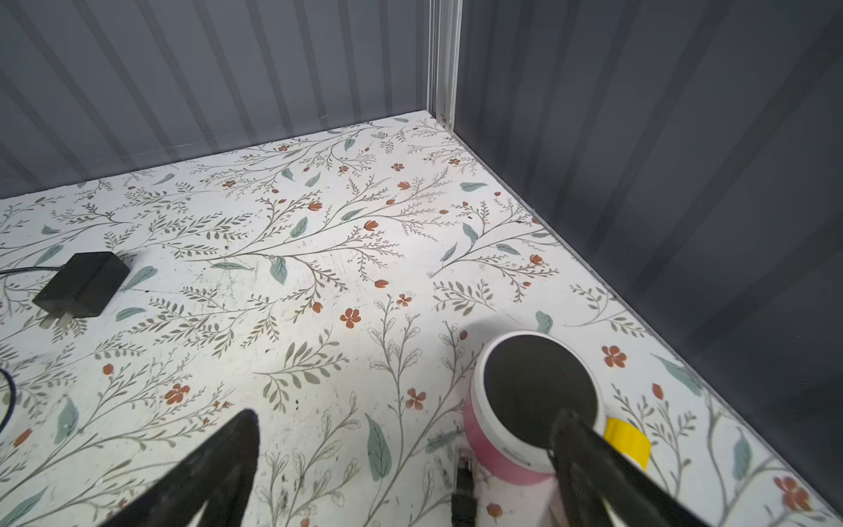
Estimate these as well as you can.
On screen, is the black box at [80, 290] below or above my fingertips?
Above.
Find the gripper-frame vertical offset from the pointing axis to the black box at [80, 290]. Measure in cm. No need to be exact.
Down by 4 centimetres.
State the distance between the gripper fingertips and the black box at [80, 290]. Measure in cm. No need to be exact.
30 centimetres.
